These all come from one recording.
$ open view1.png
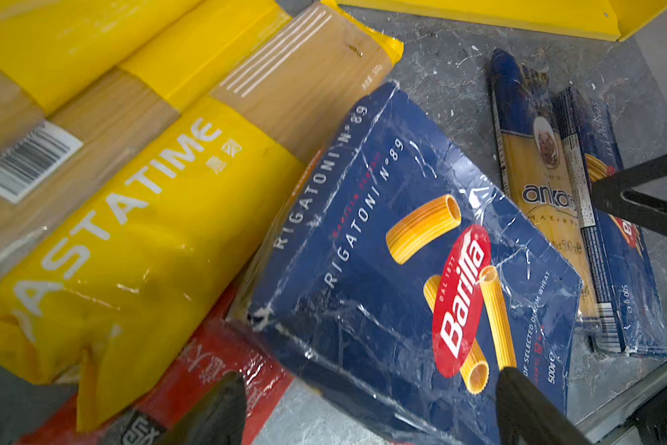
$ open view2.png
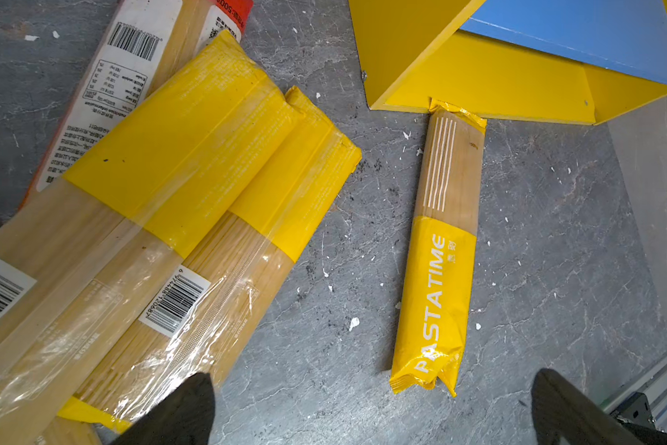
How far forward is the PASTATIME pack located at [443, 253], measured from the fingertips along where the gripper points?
about 22.2 centimetres
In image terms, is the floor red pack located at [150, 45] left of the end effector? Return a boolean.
true
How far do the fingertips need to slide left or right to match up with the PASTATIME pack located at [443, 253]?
7.6 centimetres right
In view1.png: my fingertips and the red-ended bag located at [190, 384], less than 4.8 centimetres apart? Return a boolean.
false
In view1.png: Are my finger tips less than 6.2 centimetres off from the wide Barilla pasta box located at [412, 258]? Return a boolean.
false
